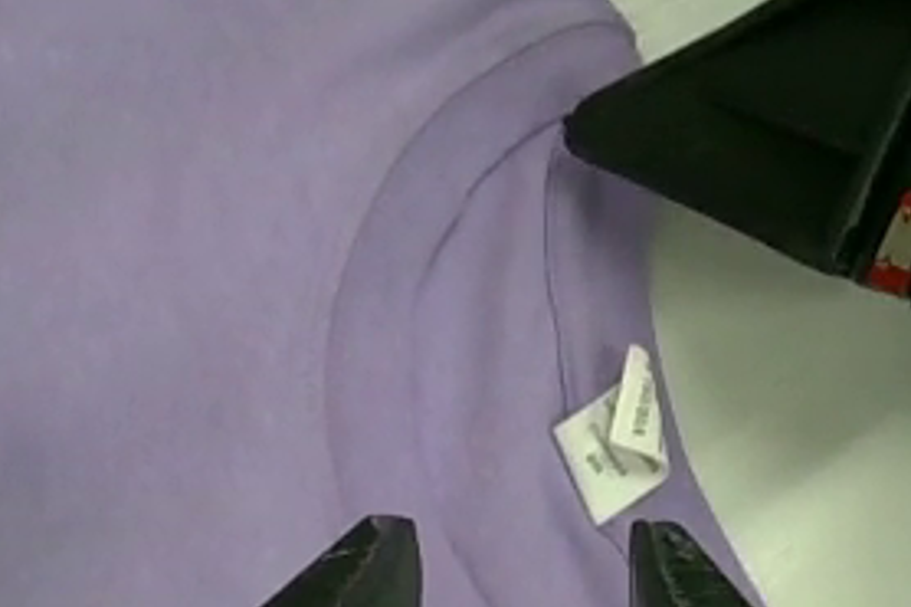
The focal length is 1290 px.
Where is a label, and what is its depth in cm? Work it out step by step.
Position in the image: (611, 447)
Edge pixels: (563, 460), (661, 415)
Apparent size = sqrt((661 - 563)^2 + (460 - 415)^2) = 108 px
Actual size ≈ 2.5 cm
Distance from the camera = focal length * actual size / apparent size = 1290 * 2.5 / 108 = 29.9 cm
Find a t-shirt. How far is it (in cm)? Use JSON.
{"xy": [50, 205], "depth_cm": 27.9}
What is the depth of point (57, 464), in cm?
27.0
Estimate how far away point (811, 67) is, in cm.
24.9
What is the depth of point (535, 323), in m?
0.30
